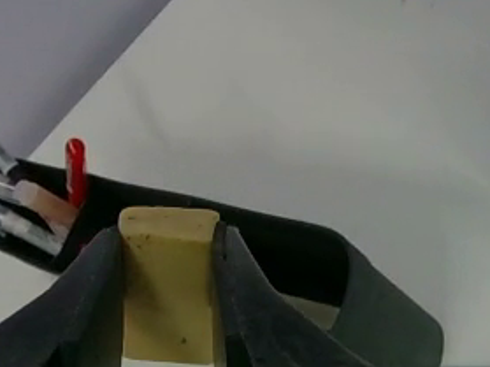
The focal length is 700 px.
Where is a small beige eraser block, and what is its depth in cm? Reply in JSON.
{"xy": [169, 288], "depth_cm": 14.5}
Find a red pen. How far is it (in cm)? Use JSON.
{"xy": [76, 150], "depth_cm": 31.5}
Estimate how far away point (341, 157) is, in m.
0.38
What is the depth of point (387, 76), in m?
0.38
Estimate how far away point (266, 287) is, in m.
0.11
